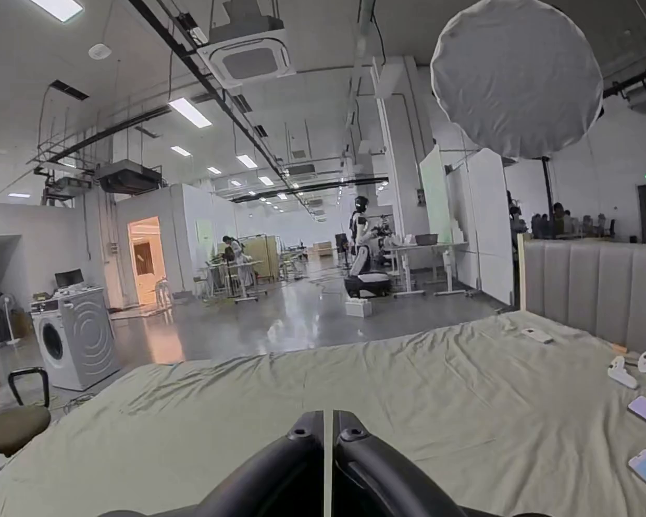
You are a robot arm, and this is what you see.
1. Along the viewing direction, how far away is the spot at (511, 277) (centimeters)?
The camera is 268.4 cm from the spot at (511, 277).
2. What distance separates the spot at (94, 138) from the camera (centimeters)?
The spot at (94, 138) sits about 432.6 cm away.
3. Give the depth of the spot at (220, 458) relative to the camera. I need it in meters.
Looks like 0.550 m.
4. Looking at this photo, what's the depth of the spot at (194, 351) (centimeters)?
Close to 303.2 cm.
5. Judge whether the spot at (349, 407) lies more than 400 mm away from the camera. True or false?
True.
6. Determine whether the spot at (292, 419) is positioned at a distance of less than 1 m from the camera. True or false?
True.
